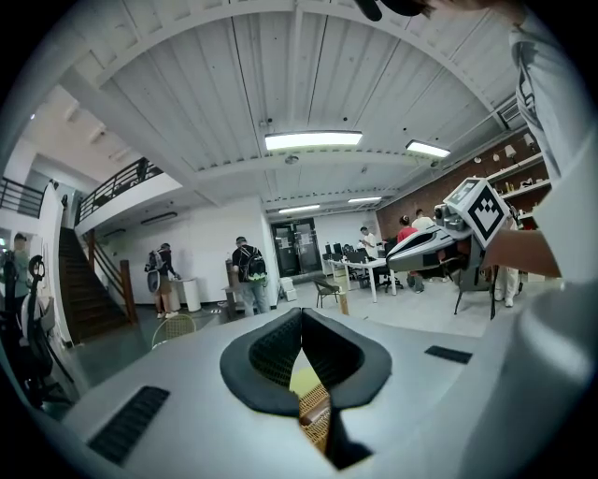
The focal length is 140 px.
<question>which one closer to camera, the point at (340, 175) or the point at (391, 153)? Use a full sentence.</question>
<answer>In the depth comparison of the point at (340, 175) and the point at (391, 153), the closer one is the point at (391, 153).</answer>
<question>the depth at the point at (276, 153)? No need to be exact. Use a full sentence.</question>
<answer>The point at (276, 153) is at a depth of 7 ft.</answer>
<question>Going by depth from the camera, is the point at (241, 202) the nearer one relative to the point at (263, 133)?</question>
<answer>No</answer>
